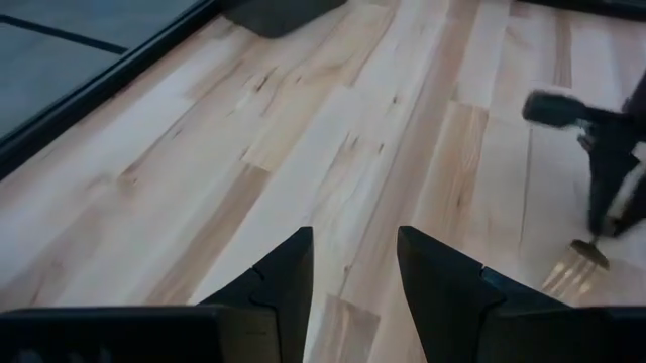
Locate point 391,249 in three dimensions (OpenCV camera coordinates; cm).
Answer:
(5.2, 5.2, 26.2)

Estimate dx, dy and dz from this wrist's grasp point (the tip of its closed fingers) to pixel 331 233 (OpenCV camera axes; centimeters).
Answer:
(-0.6, 2.1, 16.1)

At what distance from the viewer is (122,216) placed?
0.278 meters

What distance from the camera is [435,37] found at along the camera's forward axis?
0.454 m

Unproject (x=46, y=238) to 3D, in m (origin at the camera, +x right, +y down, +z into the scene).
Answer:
(-0.229, 0.044, 0.265)

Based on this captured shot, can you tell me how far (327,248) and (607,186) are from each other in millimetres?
225

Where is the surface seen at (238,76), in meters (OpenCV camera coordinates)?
(-0.106, -0.132, 0.397)

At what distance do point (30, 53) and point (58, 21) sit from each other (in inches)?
15.09

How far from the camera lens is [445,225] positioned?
0.275 metres

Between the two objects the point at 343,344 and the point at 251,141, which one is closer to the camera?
the point at 343,344

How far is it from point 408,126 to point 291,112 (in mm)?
127

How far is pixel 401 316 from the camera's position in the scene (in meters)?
0.231

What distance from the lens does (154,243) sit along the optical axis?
10.38 inches

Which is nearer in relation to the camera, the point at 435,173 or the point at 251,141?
the point at 435,173

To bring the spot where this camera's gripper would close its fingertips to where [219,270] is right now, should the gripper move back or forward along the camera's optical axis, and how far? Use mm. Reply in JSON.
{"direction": "forward", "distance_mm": 141}

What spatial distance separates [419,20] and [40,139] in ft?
1.615

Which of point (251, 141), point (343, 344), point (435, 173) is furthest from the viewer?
point (251, 141)

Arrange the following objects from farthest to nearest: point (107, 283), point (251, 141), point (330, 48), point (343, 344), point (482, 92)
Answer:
point (330, 48) → point (482, 92) → point (251, 141) → point (107, 283) → point (343, 344)

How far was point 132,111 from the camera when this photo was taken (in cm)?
35.9

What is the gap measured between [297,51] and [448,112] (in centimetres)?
20.9

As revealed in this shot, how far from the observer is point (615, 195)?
252 millimetres

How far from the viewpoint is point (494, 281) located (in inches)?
2.66

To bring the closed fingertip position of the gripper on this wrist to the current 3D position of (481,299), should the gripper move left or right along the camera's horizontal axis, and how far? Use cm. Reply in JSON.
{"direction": "right", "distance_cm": 1.9}

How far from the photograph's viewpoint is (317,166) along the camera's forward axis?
1.027ft

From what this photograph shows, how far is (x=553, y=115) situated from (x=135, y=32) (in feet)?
8.041

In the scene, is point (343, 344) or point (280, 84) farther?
point (280, 84)

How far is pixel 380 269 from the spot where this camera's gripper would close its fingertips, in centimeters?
15.3
